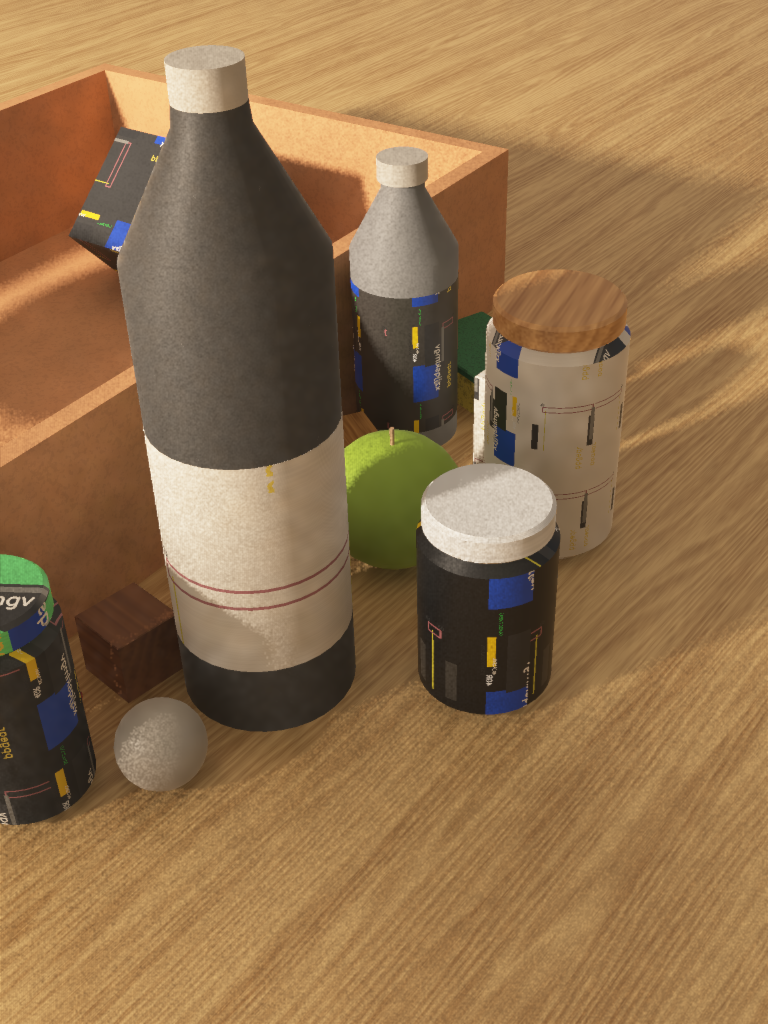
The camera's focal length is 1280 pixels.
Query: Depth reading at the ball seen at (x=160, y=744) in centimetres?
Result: 57.0cm
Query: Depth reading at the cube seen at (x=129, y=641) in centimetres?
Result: 62.6cm
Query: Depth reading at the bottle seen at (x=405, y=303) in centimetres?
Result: 75.6cm
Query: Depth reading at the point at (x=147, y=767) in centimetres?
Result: 57.1cm
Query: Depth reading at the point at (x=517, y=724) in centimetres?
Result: 62.4cm
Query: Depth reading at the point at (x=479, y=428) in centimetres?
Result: 78.0cm
